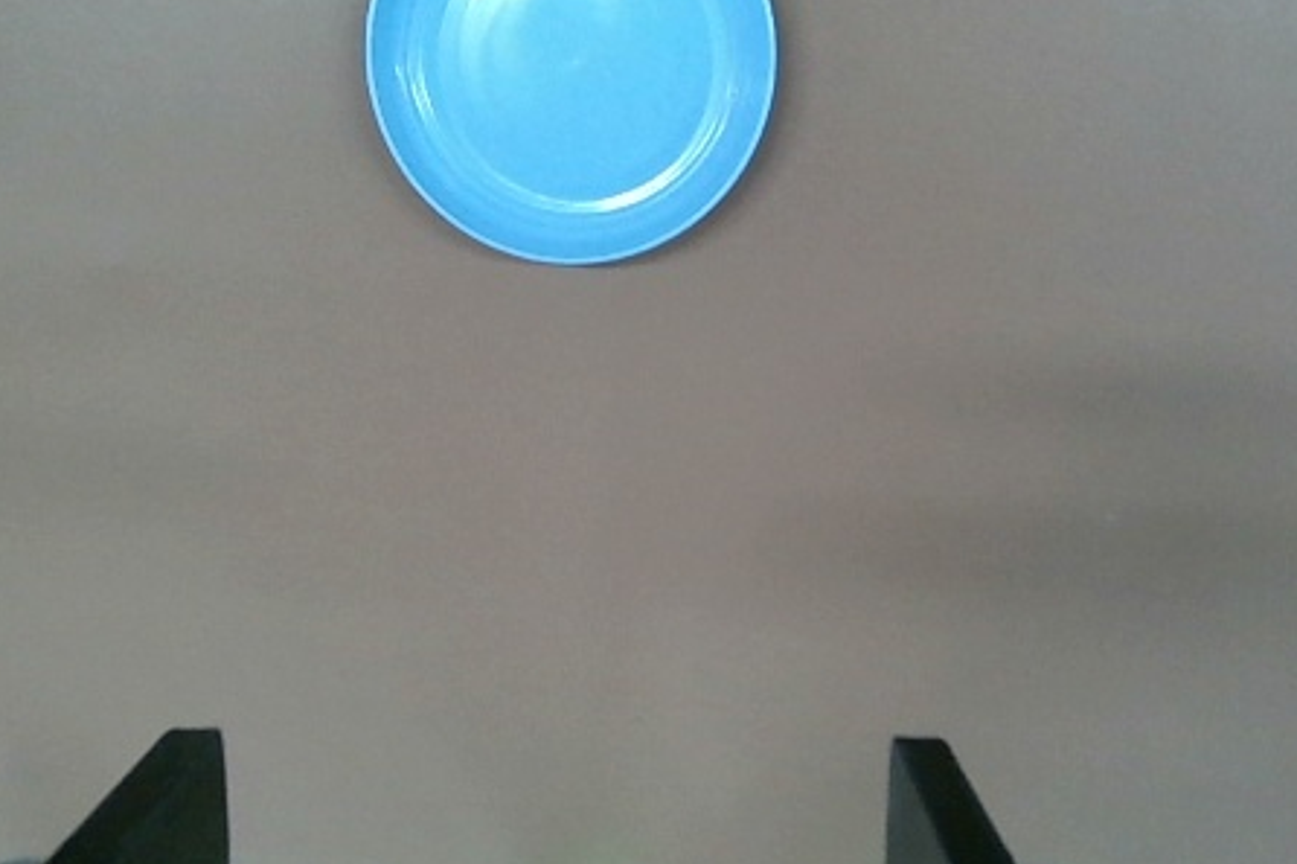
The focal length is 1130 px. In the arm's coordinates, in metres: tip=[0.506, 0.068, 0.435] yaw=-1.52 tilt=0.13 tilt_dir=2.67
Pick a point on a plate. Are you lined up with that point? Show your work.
Plate: pixel (571, 24)
Spot straight below the gripper: (665, 275)
Gap right in the picture ≈ -0.045 m
Gap up in the picture ≈ 0.124 m
Picture right, in the arm's axes = (cos(yaw), sin(yaw)) = (cos(-1.52), sin(-1.52)) = (0.051, -0.999)
Picture up, in the arm's axes = (-sin(yaw), cos(yaw)) = (0.999, 0.051)
Move = gap right * picture right + gap up * picture up = -0.045 * (0.051, -0.999) + 0.124 * (0.999, 0.051) = (0.122, 0.051) m
Goal = tip + move = (0.506, 0.068) + (0.122, 0.051) = (0.628, 0.119) m
Distance to move = sqrt(0.122^2 + 0.051^2) = 0.132 m
Lined up (within 0.02 m)? 0.132 >= 0.02, so no
